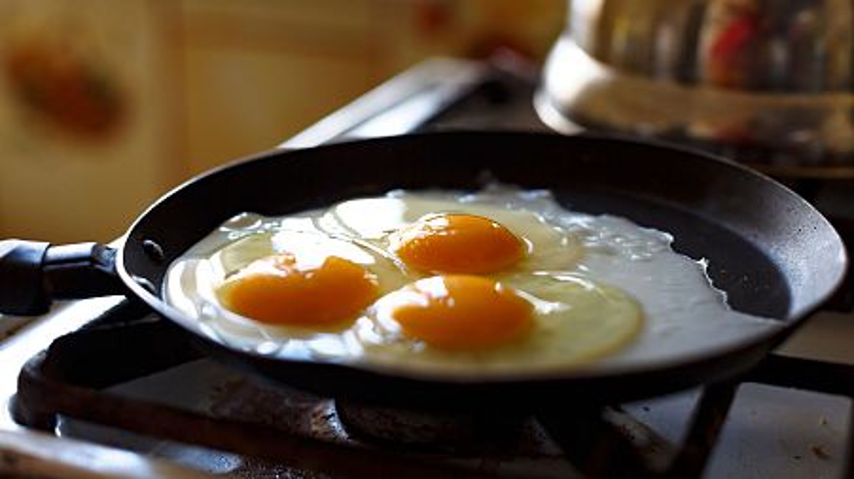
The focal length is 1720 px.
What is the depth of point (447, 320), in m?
0.444
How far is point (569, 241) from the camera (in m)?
0.522
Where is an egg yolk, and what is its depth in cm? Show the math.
Pixel: (300, 292)
Opposite edges: (218, 292), (377, 290)
Size in pixels = √((377 - 218)² + (292 - 290)²) = 159 px
Physical size ≈ 4.3 cm
Depth = focal length · physical size / size in pixels = 1720 · 4.3 / 159 = 46.5 cm
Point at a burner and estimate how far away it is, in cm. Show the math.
Pixel: (430, 426)
Opposite edges: (338, 417), (519, 434)
Size in pixels = √((519 - 338)² + (434 - 417)²) = 182 px
Physical size ≈ 5.0 cm
Depth = focal length · physical size / size in pixels = 1720 · 5.0 / 182 = 47.3 cm
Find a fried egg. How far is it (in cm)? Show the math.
Pixel: (453, 288)
Opposite edges: (169, 277), (771, 322)
Size in pixels = √((771 - 169)² + (322 - 277)²) = 604 px
Physical size ≈ 16.7 cm
Depth = focal length · physical size / size in pixels = 1720 · 16.7 / 604 = 47.6 cm
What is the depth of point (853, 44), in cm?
61.5
